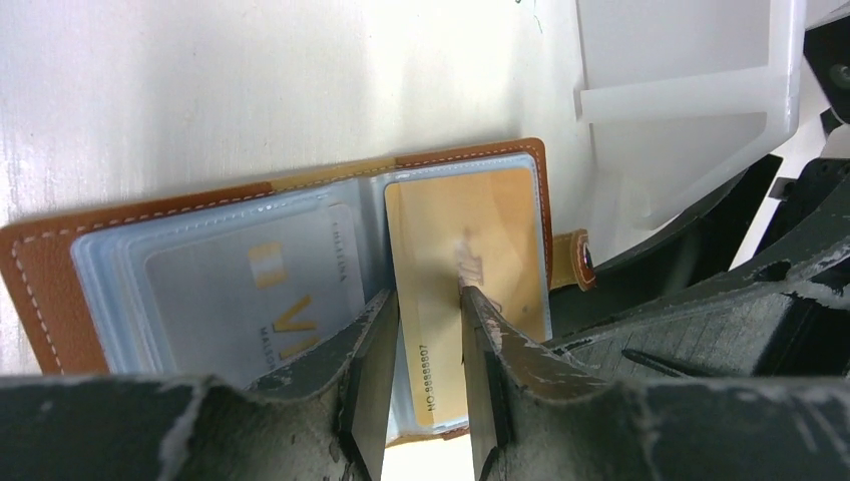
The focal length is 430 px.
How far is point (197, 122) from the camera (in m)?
0.106
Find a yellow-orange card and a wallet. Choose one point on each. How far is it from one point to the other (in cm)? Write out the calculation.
Yellow-orange card: at (464, 217), depth ≈ 13.9 cm
Wallet: at (201, 283), depth ≈ 10.7 cm
Difference across the image ≈ 7.0 cm
Depth difference = 13.9 − 10.7 = 3.2 cm
Total distance = √(difference across the image² + depth difference²) = √(7.0² + 3.2²) = 7.7 cm
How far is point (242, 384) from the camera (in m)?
0.115
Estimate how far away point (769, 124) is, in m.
0.139
